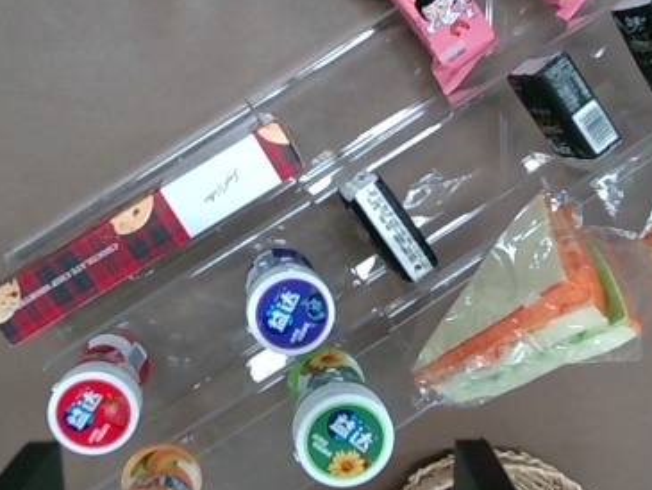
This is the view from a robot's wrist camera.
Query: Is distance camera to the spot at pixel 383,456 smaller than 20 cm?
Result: Nope.
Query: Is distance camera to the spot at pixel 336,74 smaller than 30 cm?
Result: Nope.
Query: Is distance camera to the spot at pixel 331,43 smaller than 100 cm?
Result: Yep.
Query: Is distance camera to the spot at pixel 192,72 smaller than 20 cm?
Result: Nope.
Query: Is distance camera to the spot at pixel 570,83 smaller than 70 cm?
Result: Yep.
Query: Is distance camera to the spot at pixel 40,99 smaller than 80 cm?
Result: Yep.
